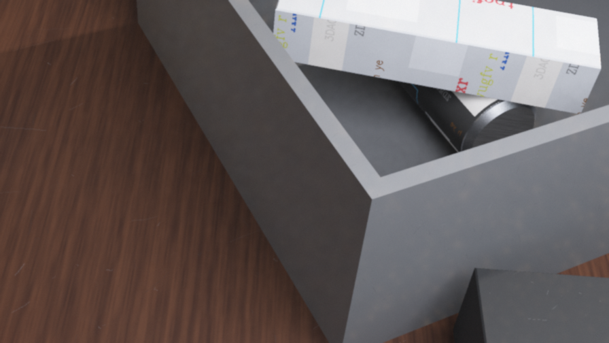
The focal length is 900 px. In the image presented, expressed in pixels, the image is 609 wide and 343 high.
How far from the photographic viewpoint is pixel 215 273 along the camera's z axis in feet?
1.592

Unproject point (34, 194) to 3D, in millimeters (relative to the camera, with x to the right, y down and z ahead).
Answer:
(-154, 13, 514)

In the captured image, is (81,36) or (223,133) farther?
(81,36)

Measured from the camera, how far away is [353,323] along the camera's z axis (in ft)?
1.425

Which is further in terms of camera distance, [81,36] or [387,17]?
[81,36]

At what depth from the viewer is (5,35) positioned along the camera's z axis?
61.1 cm

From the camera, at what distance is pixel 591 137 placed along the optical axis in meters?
0.418

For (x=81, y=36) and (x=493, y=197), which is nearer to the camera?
(x=493, y=197)

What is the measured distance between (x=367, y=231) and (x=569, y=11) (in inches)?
14.83

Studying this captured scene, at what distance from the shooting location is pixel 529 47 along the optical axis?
49.6cm

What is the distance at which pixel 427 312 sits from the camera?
464mm

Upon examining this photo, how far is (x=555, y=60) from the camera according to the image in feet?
1.615

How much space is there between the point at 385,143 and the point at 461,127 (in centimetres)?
5.5

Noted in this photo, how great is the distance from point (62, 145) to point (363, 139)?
0.605 ft

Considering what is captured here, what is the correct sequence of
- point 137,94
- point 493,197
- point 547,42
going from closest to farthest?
point 493,197
point 547,42
point 137,94

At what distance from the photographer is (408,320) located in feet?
1.507

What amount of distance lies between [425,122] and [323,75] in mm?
77

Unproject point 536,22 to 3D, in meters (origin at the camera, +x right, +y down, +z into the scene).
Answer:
(0.132, -0.084, 0.512)

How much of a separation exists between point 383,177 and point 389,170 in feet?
0.559

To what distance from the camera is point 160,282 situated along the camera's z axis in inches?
18.84

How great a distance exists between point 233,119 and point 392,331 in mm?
145

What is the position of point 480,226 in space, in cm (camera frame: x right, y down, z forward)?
(8.4, 2.6, 42.7)

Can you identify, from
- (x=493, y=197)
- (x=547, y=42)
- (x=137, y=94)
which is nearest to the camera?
(x=493, y=197)
